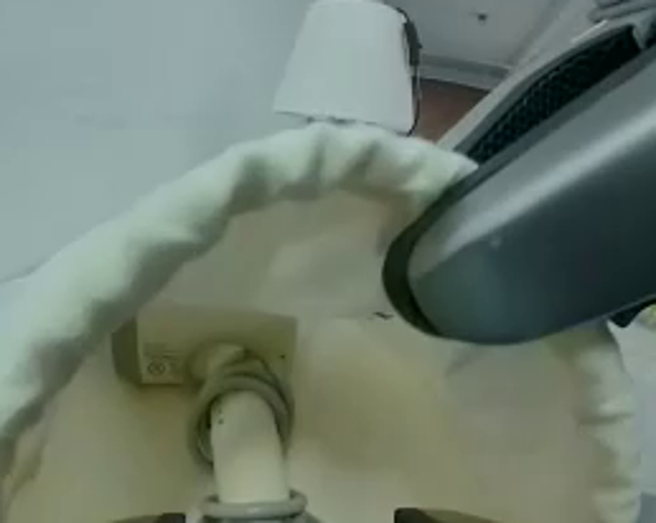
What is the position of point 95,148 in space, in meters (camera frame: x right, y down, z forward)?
(-0.287, -0.152, 0.435)

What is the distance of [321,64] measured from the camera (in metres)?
0.50

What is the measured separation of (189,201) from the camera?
0.07 metres

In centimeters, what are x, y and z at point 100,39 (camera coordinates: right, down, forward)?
(-26.6, -28.1, 40.1)

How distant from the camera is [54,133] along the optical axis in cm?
37.1

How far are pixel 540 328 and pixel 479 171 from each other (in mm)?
34

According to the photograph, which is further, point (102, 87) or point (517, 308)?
point (102, 87)

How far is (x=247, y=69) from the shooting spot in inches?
29.67

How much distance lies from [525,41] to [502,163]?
5.37 m

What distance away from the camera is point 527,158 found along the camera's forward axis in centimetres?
7.0

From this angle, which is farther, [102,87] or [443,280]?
[102,87]

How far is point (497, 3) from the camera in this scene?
3394 mm

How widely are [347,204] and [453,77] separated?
6529 mm

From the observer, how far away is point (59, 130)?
14.83 inches

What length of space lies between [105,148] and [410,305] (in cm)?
50.4

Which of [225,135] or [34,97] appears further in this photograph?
[225,135]

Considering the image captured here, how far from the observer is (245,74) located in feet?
2.46

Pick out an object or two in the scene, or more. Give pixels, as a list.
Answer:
- dryer (204,351)
